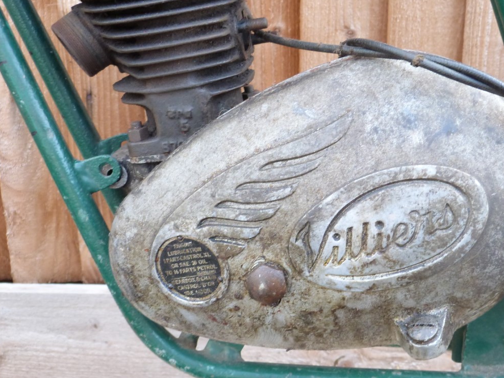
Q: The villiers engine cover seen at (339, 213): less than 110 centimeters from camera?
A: Yes.
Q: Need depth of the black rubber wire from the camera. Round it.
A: Approx. 83 centimeters.
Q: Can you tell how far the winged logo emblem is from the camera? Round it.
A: Approx. 83 centimeters.
